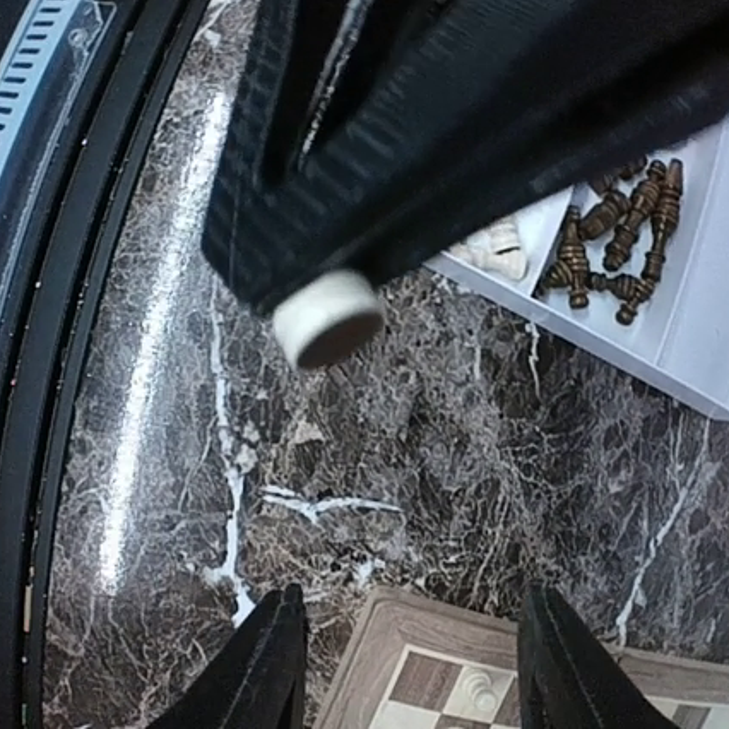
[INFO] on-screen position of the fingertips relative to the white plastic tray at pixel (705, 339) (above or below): below
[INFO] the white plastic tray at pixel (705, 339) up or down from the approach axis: down
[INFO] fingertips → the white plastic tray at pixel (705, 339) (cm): 30.6
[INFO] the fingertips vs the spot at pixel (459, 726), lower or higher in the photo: higher
